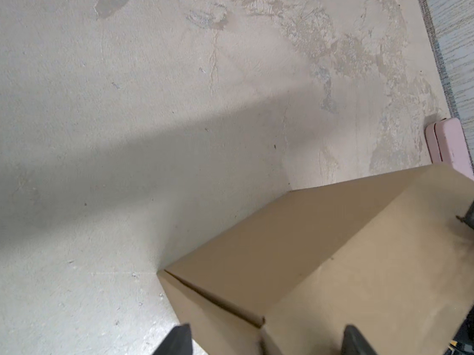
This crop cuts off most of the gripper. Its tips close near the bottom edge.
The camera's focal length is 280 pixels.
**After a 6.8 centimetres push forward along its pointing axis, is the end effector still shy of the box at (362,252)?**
No

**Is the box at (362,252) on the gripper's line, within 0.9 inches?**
No

